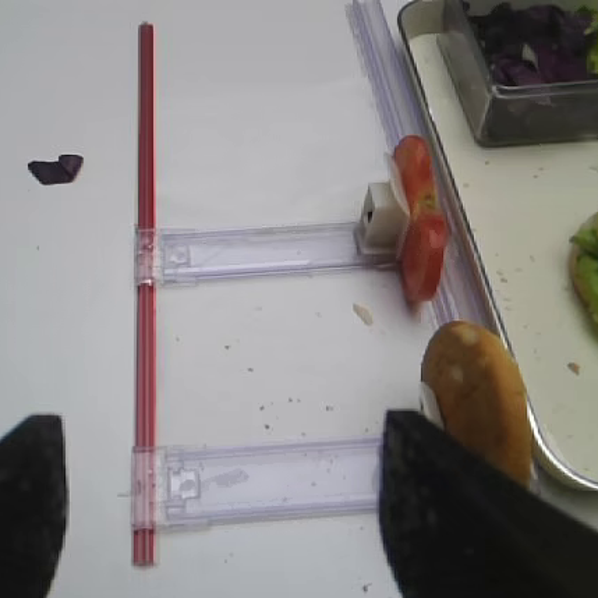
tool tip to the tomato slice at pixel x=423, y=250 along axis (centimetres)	22.9
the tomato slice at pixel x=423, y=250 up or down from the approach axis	down
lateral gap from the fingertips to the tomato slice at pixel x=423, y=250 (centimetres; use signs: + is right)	10.5
